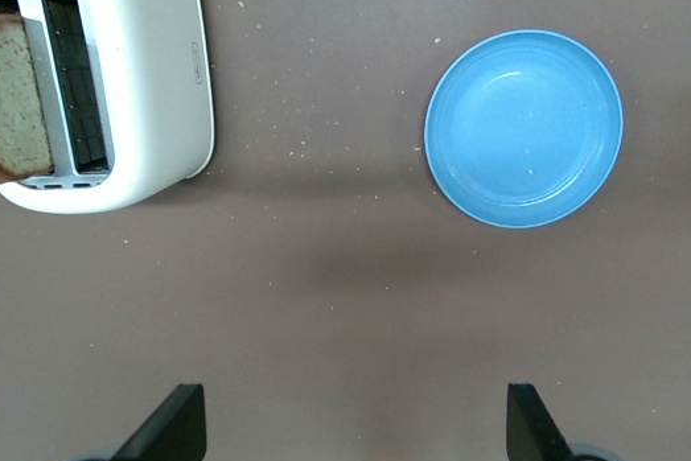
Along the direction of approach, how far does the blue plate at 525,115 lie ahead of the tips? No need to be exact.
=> 371 millimetres.
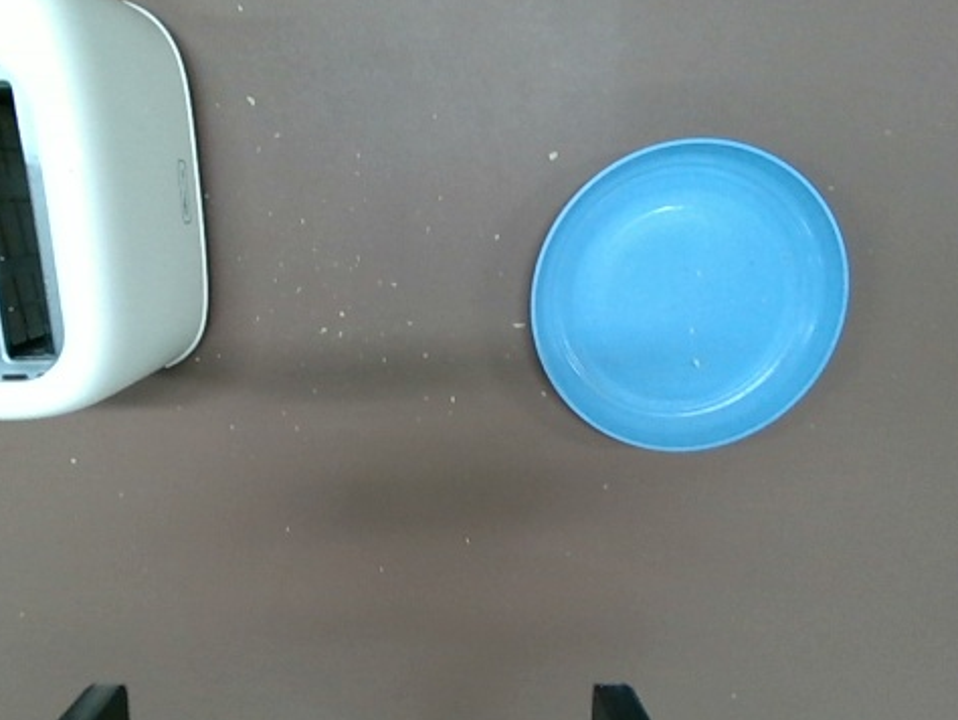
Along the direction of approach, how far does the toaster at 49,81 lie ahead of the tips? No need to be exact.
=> 205 millimetres.
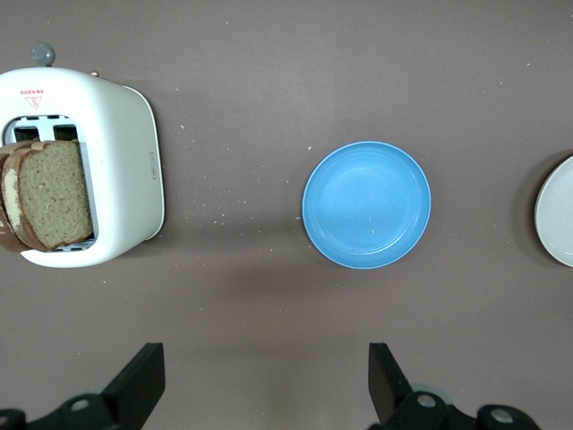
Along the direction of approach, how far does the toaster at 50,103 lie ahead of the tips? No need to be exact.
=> 214 millimetres.
